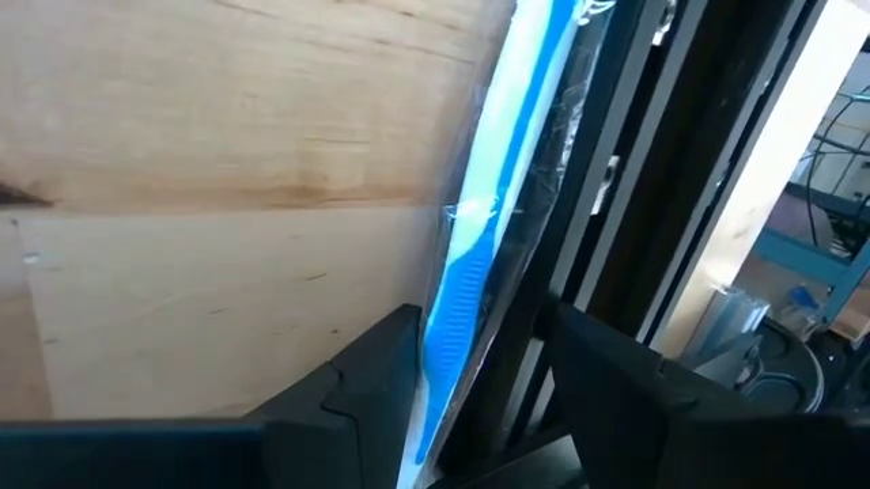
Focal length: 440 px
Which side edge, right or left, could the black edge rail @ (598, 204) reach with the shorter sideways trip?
Right
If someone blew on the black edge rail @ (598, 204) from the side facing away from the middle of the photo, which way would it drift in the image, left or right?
Left
